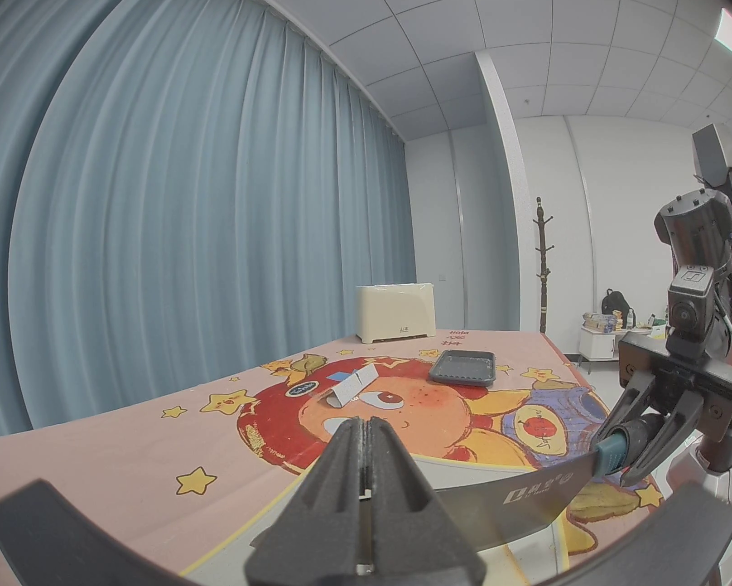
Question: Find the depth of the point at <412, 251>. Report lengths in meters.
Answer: About 2.915 meters

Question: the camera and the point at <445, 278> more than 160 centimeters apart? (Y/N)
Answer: Y

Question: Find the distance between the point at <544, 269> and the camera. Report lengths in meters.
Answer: About 2.042 meters

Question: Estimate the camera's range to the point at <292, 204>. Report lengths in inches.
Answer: About 48.1 inches

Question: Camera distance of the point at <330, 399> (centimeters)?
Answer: About 31.1 centimeters

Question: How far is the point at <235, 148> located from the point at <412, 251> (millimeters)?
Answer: About 2347 millimeters

